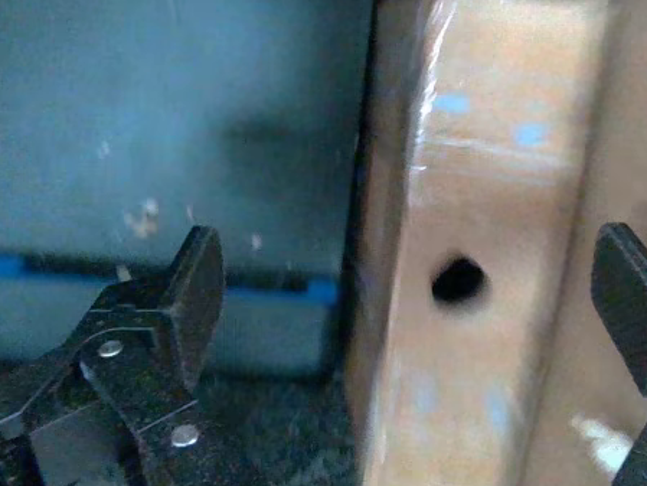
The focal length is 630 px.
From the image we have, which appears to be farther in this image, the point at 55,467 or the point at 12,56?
the point at 12,56

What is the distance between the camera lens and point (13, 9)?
274 mm

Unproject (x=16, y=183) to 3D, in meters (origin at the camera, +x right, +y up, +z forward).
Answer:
(-0.138, 0.027, 0.293)

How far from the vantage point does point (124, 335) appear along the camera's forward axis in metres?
0.112

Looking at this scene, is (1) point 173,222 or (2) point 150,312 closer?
(2) point 150,312

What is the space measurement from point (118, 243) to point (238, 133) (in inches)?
3.02

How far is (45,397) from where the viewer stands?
3.99 inches

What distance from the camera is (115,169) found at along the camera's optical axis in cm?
29.4

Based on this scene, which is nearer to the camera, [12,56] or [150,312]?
[150,312]

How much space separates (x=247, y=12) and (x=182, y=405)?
225mm

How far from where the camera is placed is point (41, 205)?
0.973ft

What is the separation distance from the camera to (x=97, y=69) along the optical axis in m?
0.282

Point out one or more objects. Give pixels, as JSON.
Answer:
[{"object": "cardboard box", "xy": [469, 290]}]

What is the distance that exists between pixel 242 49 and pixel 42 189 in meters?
0.111

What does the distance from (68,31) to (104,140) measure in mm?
49

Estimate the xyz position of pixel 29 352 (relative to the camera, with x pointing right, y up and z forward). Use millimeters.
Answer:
(-129, -48, 290)

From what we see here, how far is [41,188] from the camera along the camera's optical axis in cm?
29.4

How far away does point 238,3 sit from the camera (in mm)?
278
